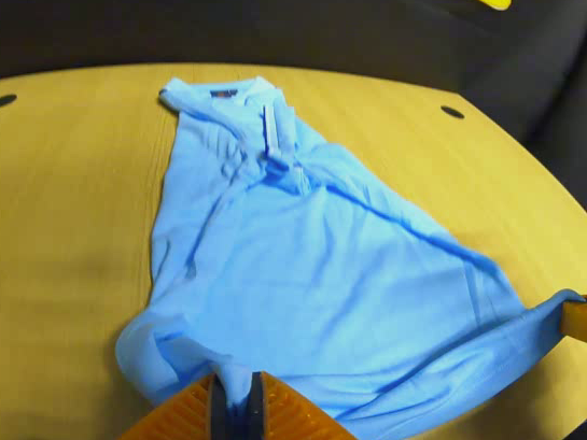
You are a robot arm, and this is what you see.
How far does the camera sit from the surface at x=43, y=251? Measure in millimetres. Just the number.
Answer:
217
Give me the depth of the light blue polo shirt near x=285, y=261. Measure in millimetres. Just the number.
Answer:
251
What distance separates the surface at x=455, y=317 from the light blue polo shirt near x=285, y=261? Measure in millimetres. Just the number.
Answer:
144
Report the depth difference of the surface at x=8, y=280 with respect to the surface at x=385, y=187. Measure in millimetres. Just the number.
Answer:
-140
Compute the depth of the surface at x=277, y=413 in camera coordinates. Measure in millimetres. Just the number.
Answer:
103
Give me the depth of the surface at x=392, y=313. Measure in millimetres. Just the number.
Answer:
234
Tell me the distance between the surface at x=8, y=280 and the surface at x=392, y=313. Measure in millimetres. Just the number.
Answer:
289
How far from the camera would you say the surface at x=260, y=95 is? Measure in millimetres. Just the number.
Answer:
457
